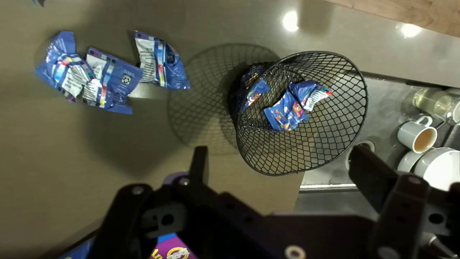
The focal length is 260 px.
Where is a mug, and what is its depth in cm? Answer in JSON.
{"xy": [419, 135], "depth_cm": 78.5}
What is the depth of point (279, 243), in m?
0.072
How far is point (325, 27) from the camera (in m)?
0.424
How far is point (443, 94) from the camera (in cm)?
75.2
